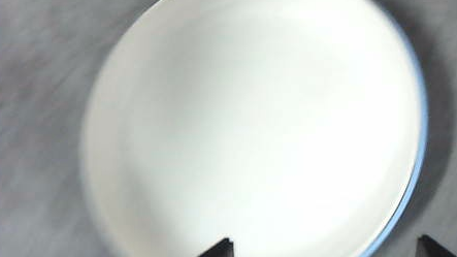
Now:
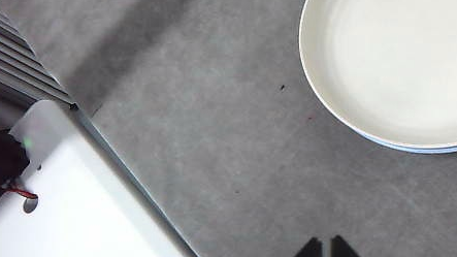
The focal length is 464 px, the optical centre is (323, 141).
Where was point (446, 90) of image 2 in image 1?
[288, 202]
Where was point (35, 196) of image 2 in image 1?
out of view
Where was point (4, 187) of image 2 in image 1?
out of view
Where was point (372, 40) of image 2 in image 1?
[192, 151]
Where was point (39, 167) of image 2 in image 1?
out of view
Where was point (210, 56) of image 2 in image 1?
[14, 206]
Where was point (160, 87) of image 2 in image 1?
out of view
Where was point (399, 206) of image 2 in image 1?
out of view
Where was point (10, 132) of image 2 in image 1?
out of view
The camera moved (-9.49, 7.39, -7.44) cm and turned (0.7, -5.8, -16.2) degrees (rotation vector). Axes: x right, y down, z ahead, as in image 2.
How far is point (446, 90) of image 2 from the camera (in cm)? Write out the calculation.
Same point in image 1: (288, 202)
Lens distortion: small
Without the rotation = (288, 202) rotated by (-0.7, 5.8, 16.2) degrees = (318, 202)
Shift in x = 318 - 446 = -128 px
Pixels from centre = 318 - 323 = -5 px
Depth = (focal length * move right - pixels from centre * move ahead) / shift = (464 * (-9.49) - (-5) * (-7.44)) / (-128) = (-4403.36 - 37.2) / (-128) = -4440.56 / (-128) = 34.7 cm
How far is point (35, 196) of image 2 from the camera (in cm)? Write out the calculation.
Same point in image 1: out of view, so can't triangulate
Depth: about 46.4 cm
